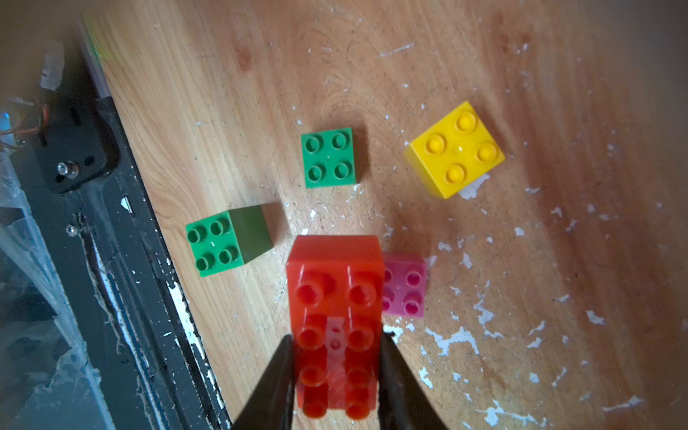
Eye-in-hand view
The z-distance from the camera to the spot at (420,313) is 143 mm.
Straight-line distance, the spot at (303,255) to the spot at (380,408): 59 mm.
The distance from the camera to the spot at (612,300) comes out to 140 mm.
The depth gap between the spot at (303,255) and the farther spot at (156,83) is 103 mm.
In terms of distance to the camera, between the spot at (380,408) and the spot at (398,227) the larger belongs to the spot at (398,227).
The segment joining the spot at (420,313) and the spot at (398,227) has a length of 50 mm.
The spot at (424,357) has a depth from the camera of 163 mm.
